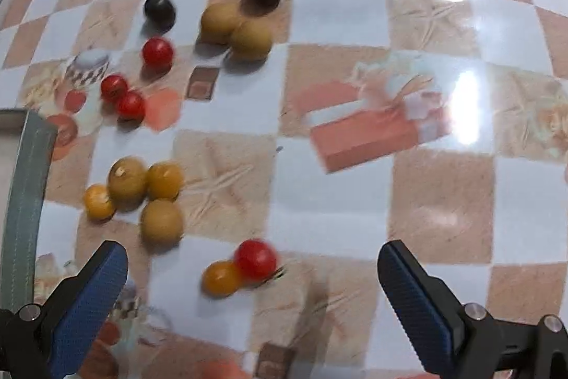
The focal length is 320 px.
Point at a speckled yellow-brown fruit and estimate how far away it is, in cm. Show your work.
Pixel: (162, 219)
Endpoints: (161, 199), (161, 246)
Size in the image = 246 - 199 = 47 px
Actual size: about 2.6 cm
Depth = focal length * actual size / size in the image = 320 * 2.6 / 47 = 17.7 cm
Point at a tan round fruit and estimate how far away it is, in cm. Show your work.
Pixel: (165, 177)
Endpoints: (147, 180), (184, 180)
Size in the image = 184 - 147 = 37 px
Actual size: about 2.2 cm
Depth = focal length * actual size / size in the image = 320 * 2.2 / 37 = 19.0 cm
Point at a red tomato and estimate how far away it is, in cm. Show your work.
Pixel: (255, 257)
Endpoints: (245, 241), (267, 277)
Size in the image = sqrt((267 - 245)^2 + (277 - 241)^2) = 42 px
Actual size: about 2.1 cm
Depth = focal length * actual size / size in the image = 320 * 2.1 / 42 = 16.0 cm
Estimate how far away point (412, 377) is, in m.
0.131
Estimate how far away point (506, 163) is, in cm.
14.7
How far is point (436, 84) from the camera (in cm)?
16.9
